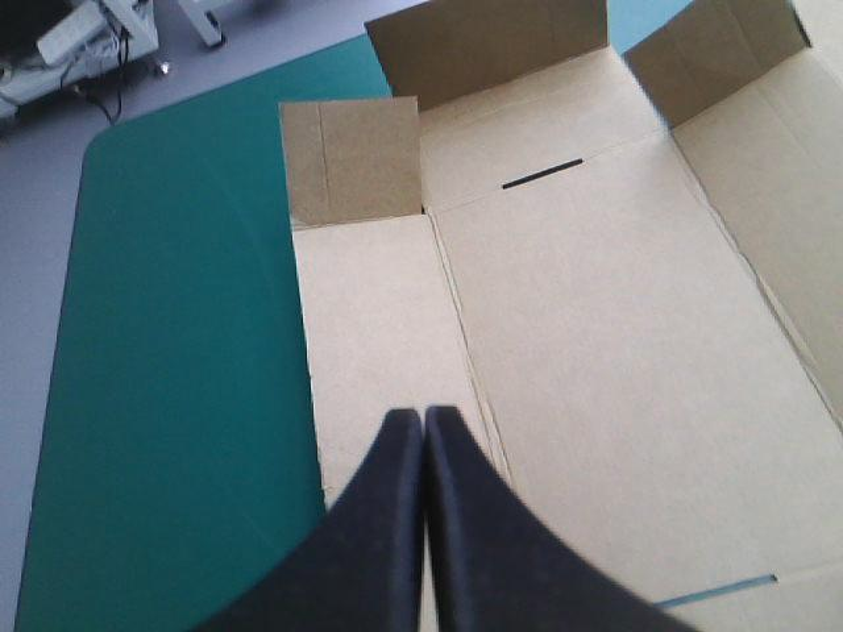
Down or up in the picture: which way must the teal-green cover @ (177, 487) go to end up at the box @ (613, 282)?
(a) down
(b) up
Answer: (b) up
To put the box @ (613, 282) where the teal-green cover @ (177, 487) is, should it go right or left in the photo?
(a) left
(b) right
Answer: (a) left
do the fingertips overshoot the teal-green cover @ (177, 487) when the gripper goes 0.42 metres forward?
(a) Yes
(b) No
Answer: (a) Yes
